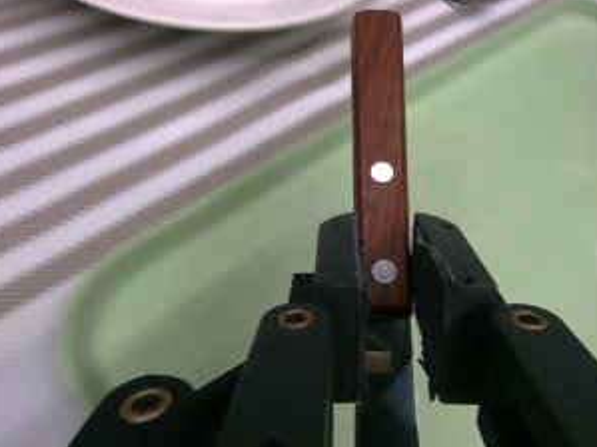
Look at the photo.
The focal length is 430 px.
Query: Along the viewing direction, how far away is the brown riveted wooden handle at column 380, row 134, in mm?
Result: Close to 100 millimetres.
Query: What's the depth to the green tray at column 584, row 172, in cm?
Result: 21.4 centimetres from the camera.
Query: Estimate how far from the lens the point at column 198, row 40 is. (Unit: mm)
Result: 237 millimetres, roughly.
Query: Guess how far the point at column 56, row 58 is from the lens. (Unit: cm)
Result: Its depth is about 22.1 centimetres.
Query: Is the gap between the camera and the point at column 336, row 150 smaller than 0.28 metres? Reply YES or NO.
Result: YES
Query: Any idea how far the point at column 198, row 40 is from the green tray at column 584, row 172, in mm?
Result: Somewhere around 217 millimetres.
